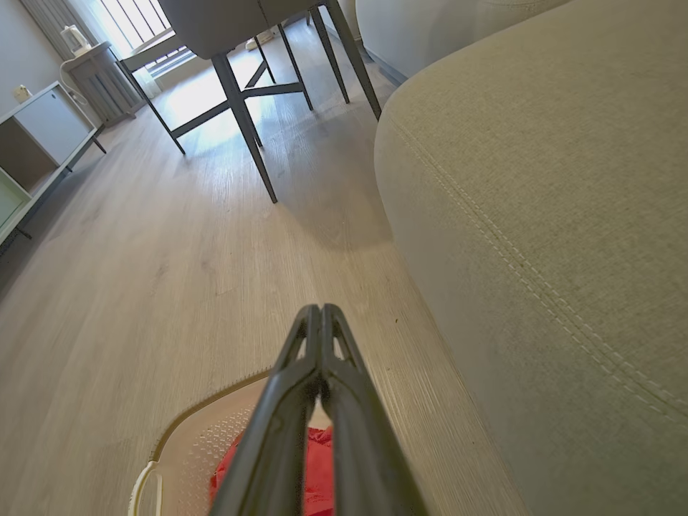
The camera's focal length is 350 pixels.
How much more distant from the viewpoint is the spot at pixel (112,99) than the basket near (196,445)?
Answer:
255.2 cm.
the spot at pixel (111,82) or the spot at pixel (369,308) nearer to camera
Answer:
The spot at pixel (369,308).
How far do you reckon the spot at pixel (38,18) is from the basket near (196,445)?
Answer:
396.0 cm.
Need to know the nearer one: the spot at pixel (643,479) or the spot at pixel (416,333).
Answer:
The spot at pixel (643,479).
